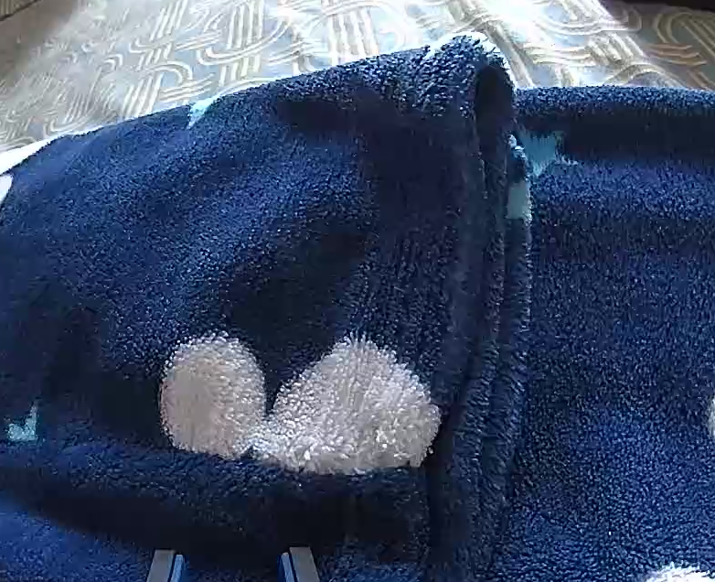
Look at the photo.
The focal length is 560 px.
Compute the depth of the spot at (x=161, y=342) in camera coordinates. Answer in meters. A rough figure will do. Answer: 0.13 meters, roughly.
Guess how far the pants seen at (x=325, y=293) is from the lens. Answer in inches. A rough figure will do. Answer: Estimated at 5 inches.
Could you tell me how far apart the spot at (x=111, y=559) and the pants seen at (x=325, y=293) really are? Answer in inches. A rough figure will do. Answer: My estimate is 3 inches.
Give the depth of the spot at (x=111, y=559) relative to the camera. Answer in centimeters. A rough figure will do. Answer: About 11 centimeters.
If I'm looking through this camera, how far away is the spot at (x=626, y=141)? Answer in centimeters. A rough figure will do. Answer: Estimated at 16 centimeters.
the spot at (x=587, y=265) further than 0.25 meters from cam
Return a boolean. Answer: false
